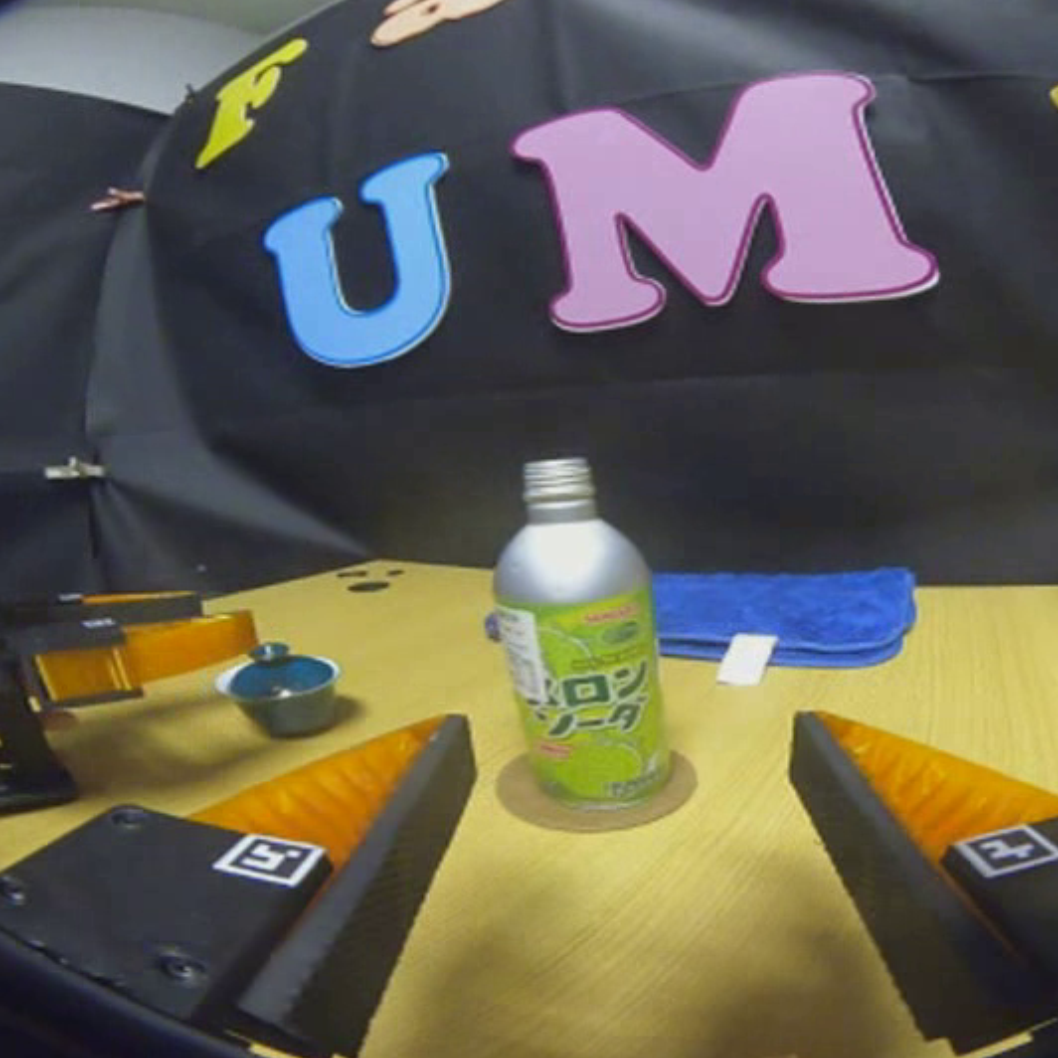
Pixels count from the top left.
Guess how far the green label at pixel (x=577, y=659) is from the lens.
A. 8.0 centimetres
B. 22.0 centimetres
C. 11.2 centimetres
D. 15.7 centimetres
B
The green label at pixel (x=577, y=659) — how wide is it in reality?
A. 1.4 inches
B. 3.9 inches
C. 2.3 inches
C
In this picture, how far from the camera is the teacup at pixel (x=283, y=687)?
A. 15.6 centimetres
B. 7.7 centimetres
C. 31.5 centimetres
C
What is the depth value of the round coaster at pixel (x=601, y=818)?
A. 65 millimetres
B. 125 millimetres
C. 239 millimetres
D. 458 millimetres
C
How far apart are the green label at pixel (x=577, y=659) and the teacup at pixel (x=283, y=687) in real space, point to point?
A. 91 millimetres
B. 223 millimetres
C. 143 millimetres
B
